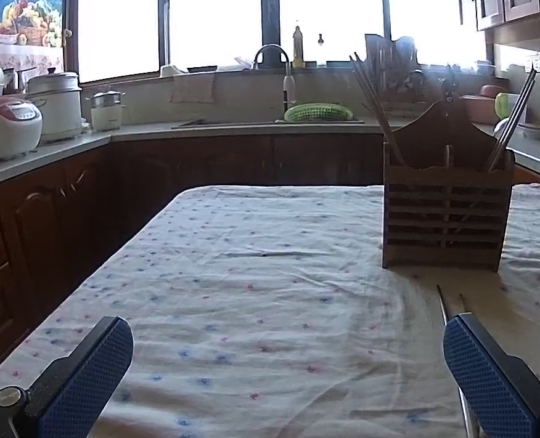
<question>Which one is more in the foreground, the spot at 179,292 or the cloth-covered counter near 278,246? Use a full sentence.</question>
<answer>Of the spot at 179,292 and the cloth-covered counter near 278,246, nearest the camera position is the spot at 179,292.</answer>
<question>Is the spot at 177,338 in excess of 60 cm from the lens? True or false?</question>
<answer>False</answer>
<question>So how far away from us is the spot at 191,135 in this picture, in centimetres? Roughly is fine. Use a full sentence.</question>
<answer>From the viewpoint of this photo, the spot at 191,135 is 149 cm away.</answer>
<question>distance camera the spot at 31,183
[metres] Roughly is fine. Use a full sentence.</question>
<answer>The range from the camera to the spot at 31,183 is 1.05 m.</answer>
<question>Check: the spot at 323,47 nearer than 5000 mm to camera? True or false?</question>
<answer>True</answer>
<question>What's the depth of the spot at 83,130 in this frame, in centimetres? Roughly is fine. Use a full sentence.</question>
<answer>Along the camera's viewing axis, the spot at 83,130 is 173 cm out.</answer>
